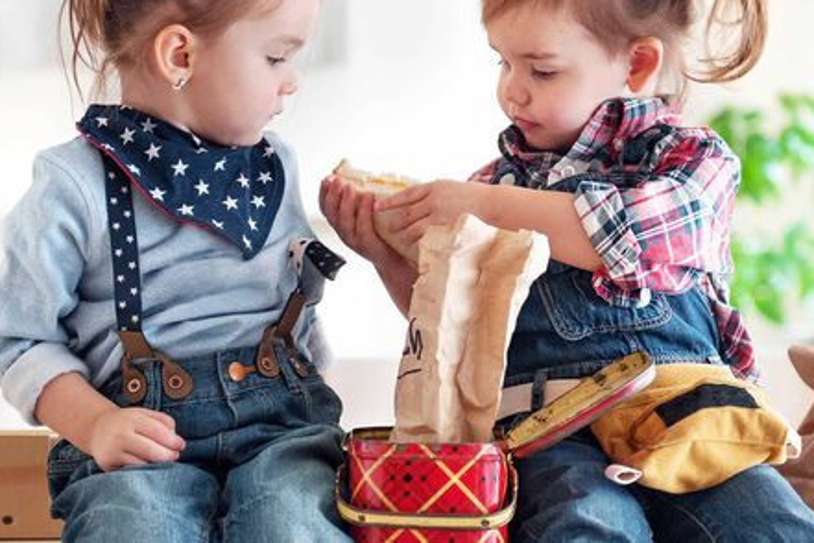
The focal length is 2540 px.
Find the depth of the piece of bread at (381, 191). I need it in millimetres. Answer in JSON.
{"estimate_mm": 1905}

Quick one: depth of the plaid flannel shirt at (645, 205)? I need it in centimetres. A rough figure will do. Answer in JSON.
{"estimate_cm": 180}

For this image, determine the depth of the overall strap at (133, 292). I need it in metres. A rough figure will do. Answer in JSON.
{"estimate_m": 1.79}

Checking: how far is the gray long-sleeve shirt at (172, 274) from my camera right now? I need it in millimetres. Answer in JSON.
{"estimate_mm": 1809}

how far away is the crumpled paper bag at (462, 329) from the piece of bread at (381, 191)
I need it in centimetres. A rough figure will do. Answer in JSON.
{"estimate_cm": 25}

